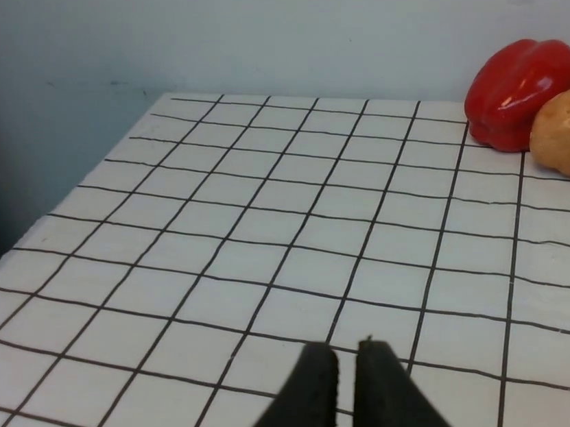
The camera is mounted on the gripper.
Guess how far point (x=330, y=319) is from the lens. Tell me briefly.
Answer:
The camera is separated from point (x=330, y=319) by 35.1 centimetres.
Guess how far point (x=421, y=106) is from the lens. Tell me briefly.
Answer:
The camera is separated from point (x=421, y=106) by 55.8 centimetres.
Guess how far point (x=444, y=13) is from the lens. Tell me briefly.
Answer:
The camera is separated from point (x=444, y=13) by 52.7 centimetres.
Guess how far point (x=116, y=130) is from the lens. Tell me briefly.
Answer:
The camera is separated from point (x=116, y=130) by 71.5 centimetres.
